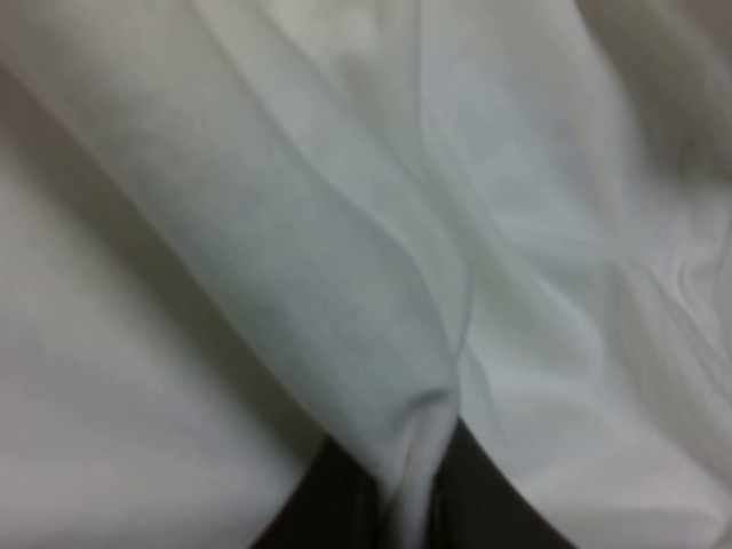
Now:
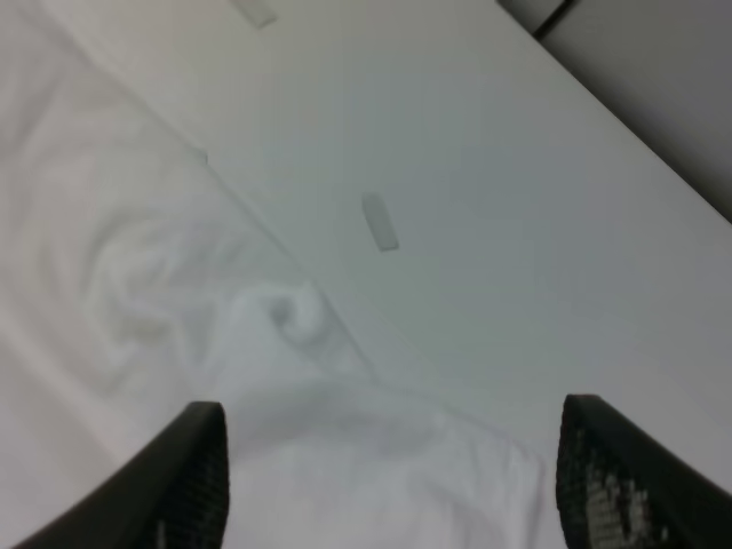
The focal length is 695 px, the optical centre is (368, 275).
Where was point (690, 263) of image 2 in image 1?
out of view
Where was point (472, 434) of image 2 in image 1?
out of view
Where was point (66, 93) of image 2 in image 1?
out of view
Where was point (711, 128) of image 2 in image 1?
out of view
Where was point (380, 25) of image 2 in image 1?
out of view
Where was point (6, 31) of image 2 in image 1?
out of view
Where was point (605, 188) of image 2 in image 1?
out of view
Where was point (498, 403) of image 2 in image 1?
out of view
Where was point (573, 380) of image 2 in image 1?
out of view
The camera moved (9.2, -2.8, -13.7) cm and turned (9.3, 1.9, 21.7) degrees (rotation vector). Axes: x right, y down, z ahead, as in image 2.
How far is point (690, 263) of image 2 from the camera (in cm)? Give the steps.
In image 1: out of view, so can't triangulate
Depth by eye ≈ 42.6 cm
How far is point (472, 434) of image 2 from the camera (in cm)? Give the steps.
In image 1: out of view, so can't triangulate
Depth by eye ≈ 34.3 cm
